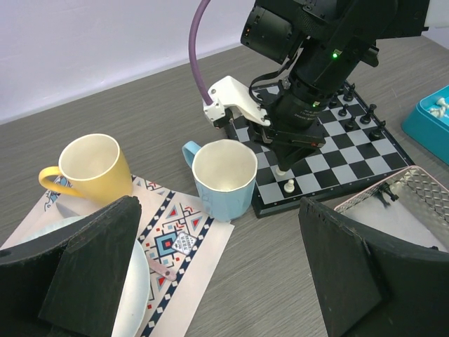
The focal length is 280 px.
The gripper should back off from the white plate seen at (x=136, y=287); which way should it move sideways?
right

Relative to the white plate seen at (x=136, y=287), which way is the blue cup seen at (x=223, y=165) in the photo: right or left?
right

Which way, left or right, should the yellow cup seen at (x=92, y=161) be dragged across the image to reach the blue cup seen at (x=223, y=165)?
right

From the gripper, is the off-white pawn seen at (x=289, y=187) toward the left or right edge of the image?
right

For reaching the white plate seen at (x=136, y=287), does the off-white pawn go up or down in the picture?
down

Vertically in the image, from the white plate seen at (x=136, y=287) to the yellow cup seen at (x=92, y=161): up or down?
up

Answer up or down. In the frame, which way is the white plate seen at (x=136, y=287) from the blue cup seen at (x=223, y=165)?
down

